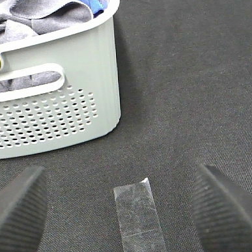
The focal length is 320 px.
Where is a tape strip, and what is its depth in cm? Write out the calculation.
Position in the image: (141, 226)
Edges: (121, 235), (160, 225)
Size in pixels = √((160 - 121)² + (235 - 225)²) = 40 px
Actual size ≈ 4.3 cm
Depth = focal length · actual size / size in pixels = 320 · 4.3 / 40 = 34.4 cm
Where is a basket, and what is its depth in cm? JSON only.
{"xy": [42, 119], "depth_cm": 37.6}
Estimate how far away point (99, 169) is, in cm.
40.7
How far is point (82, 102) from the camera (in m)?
0.374
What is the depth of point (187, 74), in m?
0.504
